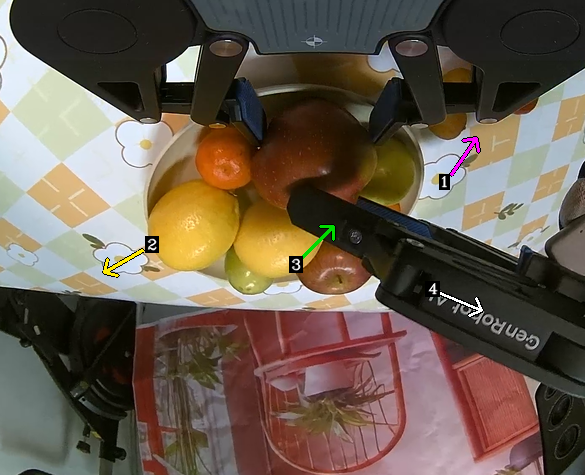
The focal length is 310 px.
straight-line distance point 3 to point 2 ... 27 cm
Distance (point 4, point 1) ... 21 cm
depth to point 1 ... 22 cm
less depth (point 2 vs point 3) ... point 3
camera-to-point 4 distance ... 7 cm
